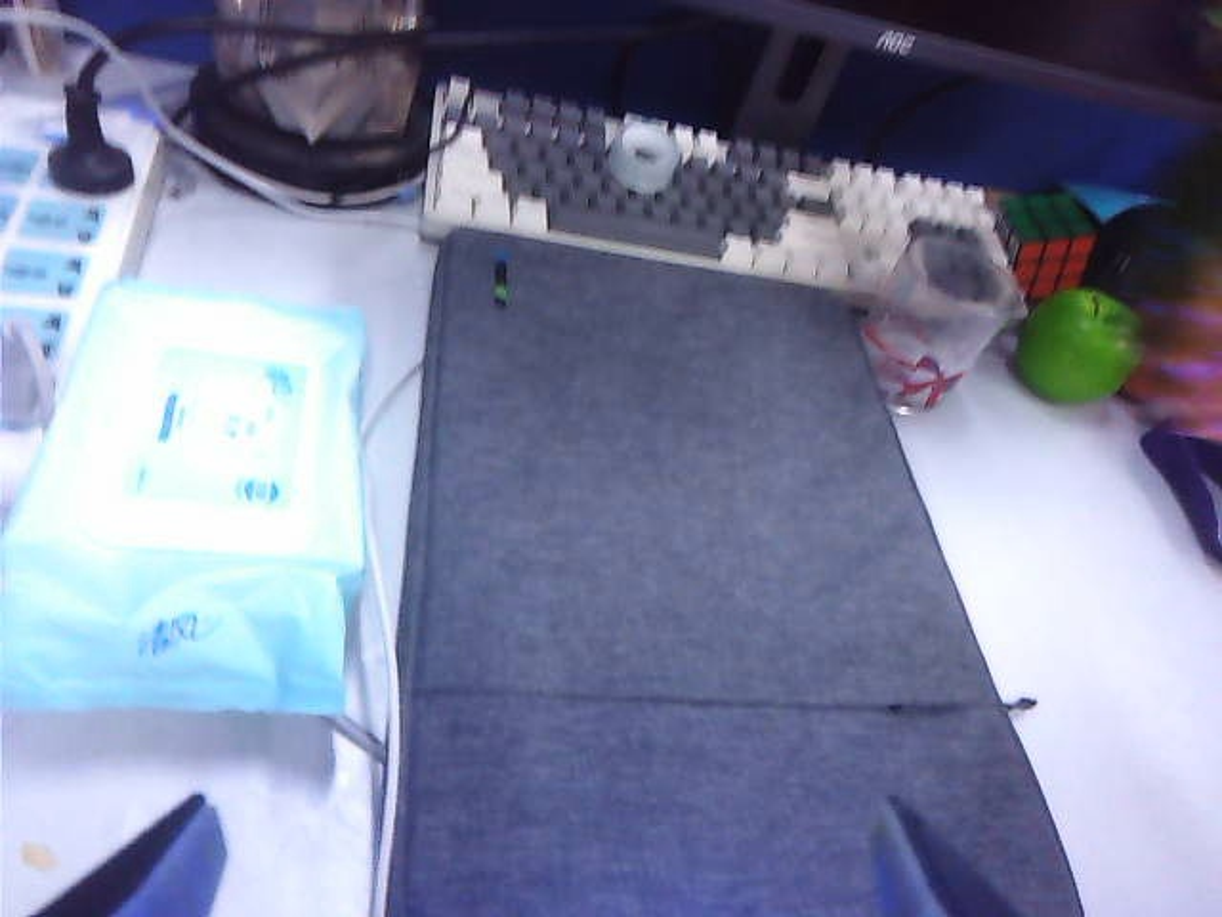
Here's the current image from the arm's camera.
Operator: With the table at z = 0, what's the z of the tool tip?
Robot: 24.1 cm
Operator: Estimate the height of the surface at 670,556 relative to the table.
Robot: 2.2 cm
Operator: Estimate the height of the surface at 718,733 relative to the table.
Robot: 2.3 cm
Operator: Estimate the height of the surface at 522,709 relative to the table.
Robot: 2.4 cm
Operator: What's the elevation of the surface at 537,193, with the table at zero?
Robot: 3.4 cm
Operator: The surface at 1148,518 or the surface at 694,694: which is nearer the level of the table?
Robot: the surface at 1148,518
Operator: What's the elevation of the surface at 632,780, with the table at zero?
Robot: 2.4 cm
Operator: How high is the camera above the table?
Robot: 33.6 cm
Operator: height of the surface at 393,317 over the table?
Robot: 0.0 cm
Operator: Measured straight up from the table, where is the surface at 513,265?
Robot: 2.3 cm
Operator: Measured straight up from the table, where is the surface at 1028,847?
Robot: 2.7 cm
